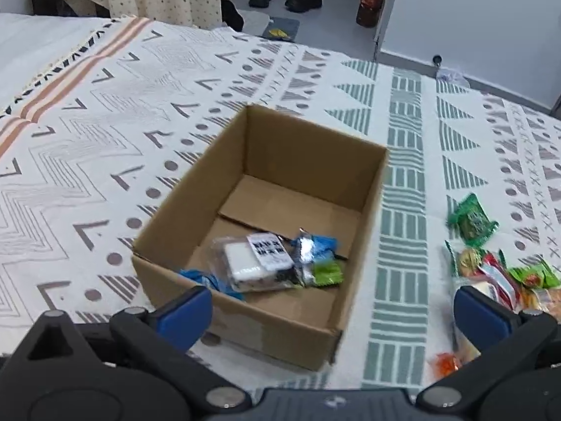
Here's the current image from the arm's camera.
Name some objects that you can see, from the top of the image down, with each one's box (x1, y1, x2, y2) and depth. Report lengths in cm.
- brown cardboard box: [133, 106, 387, 370], 40.7 cm
- green snack package: [447, 193, 499, 247], 41.2 cm
- white plastic package: [210, 233, 296, 293], 30.8 cm
- red and white package: [478, 253, 519, 312], 34.8 cm
- green snack package: [312, 259, 344, 287], 33.7 cm
- blue snack package: [179, 269, 245, 301], 29.1 cm

